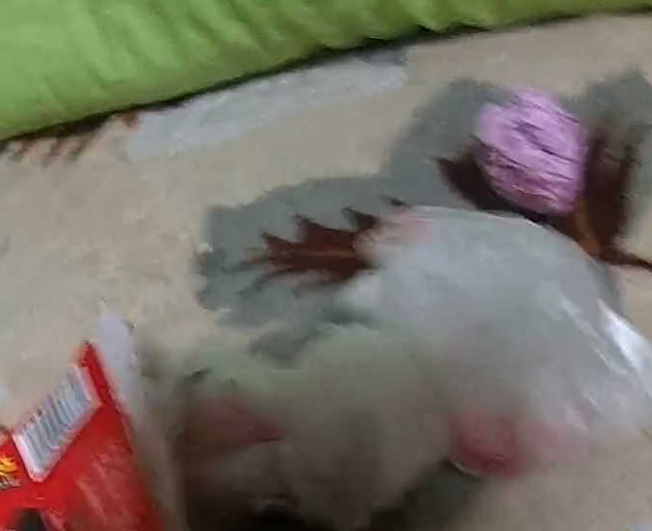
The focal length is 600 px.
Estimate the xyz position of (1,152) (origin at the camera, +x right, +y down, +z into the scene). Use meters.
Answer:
(-0.153, -0.061, 0.258)

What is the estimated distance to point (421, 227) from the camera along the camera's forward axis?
0.110m

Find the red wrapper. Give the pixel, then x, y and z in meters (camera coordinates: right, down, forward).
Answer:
[81, 526], at (-0.053, 0.058, 0.116)

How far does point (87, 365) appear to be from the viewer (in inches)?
5.46

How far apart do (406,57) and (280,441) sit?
0.515 feet

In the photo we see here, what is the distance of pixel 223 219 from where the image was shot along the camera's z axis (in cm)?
18.6

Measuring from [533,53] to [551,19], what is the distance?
0.071ft

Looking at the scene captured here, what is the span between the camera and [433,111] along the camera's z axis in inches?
7.34

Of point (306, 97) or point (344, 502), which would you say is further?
point (306, 97)

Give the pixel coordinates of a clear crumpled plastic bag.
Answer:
(475, 351)

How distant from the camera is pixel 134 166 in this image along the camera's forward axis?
221mm

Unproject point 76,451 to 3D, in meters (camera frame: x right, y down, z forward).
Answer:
(-0.058, 0.044, 0.127)

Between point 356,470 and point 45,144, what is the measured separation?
0.740 ft

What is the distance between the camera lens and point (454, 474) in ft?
0.374

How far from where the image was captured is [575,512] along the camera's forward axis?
101 mm

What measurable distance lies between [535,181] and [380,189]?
48mm

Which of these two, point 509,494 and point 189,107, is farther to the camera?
point 189,107

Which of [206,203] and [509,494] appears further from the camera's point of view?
[206,203]

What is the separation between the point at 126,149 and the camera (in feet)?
0.756
